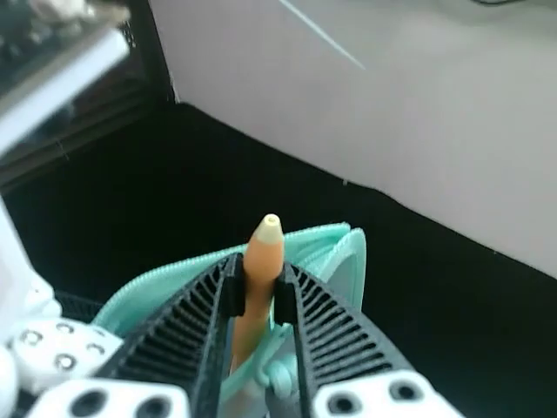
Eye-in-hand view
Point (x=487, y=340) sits 0.369 meters from the camera.
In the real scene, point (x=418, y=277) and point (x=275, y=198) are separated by 0.202 meters, point to point.
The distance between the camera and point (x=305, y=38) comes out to 0.427 meters.
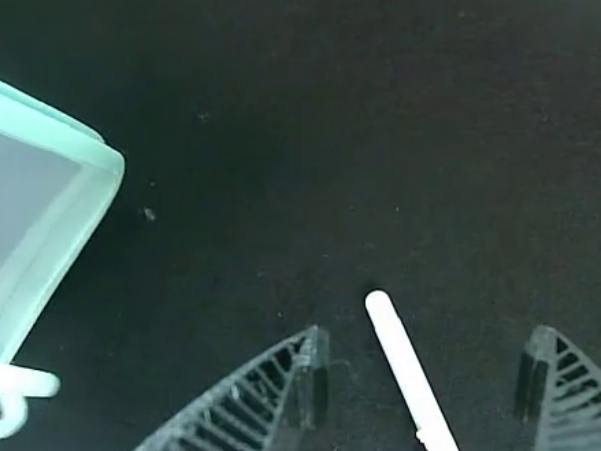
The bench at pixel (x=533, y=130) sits 0.311 meters from the camera.
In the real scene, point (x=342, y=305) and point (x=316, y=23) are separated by 0.154 meters, point to point.
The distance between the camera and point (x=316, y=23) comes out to 0.340 meters.
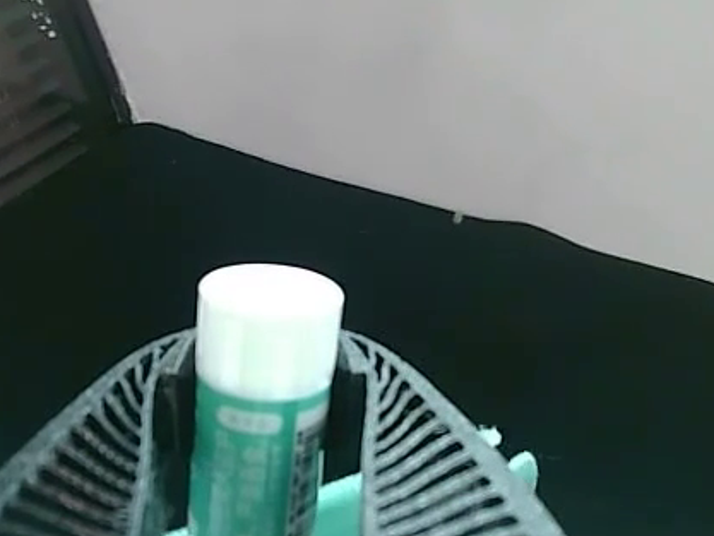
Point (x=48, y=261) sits 0.657 meters from the camera.
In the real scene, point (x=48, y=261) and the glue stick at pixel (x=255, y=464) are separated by 0.594 meters, point to point.
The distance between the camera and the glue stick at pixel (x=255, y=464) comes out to 0.121 meters.
